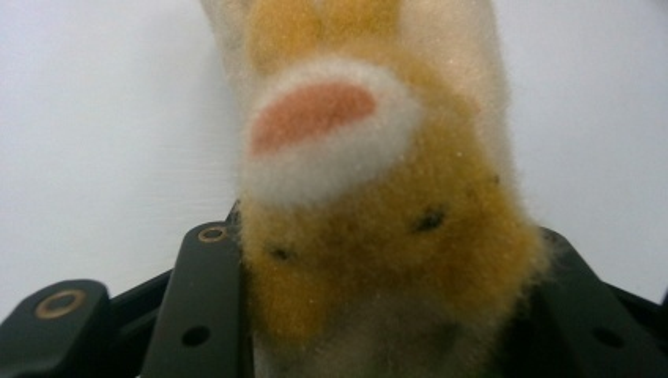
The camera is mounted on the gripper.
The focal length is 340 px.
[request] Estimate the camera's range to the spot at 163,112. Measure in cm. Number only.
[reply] 14.1
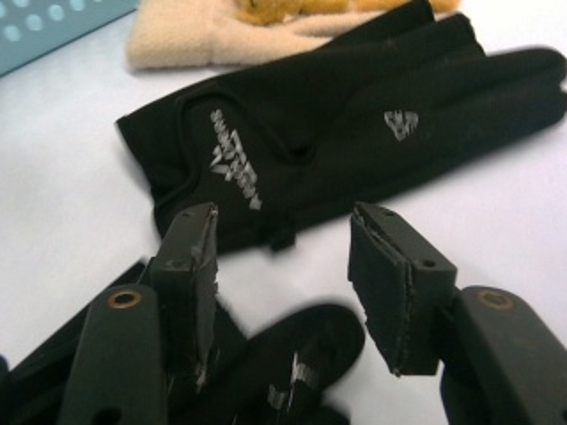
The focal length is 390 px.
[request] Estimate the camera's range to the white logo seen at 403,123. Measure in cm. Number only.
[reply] 18.0
